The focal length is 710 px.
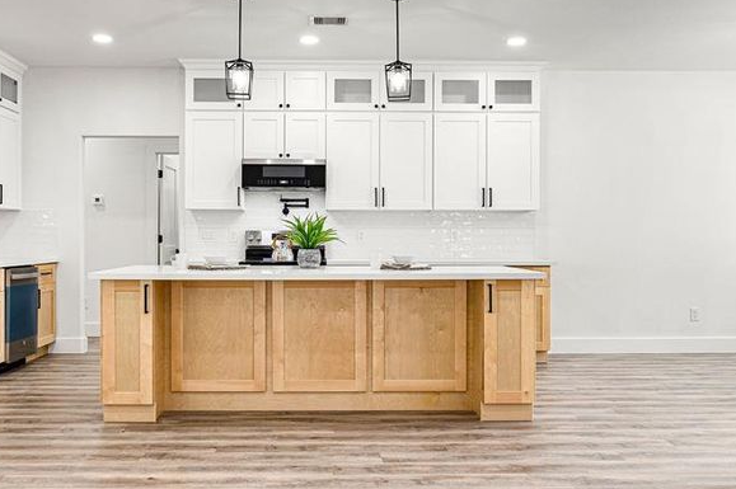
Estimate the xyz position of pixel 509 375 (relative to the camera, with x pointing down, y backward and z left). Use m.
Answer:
(0.75, -4.12, -0.80)

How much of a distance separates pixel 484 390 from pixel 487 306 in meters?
0.48

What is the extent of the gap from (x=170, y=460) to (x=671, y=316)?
532 centimetres

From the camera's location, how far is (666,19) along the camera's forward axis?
531cm

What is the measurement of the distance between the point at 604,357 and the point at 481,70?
285 centimetres

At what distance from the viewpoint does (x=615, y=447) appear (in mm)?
3665

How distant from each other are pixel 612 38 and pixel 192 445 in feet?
14.6

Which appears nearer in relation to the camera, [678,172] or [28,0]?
[28,0]

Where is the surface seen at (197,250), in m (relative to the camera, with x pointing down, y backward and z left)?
(0.06, -6.61, 1.60)

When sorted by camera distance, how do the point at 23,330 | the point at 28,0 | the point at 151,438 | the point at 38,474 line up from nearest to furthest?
the point at 38,474 → the point at 151,438 → the point at 28,0 → the point at 23,330

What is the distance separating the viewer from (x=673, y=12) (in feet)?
16.8

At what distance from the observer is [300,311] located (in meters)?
4.25

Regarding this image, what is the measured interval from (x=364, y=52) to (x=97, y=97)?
8.36ft

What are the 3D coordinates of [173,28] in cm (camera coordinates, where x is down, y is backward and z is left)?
(-162, -529, 146)

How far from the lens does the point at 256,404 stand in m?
4.26

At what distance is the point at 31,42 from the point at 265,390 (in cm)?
359

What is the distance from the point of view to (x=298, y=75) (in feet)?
21.0

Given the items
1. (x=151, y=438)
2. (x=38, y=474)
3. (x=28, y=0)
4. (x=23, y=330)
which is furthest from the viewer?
(x=23, y=330)

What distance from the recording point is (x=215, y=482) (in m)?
3.03

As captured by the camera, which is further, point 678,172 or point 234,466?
point 678,172

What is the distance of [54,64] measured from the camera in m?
6.40

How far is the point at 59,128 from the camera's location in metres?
6.51
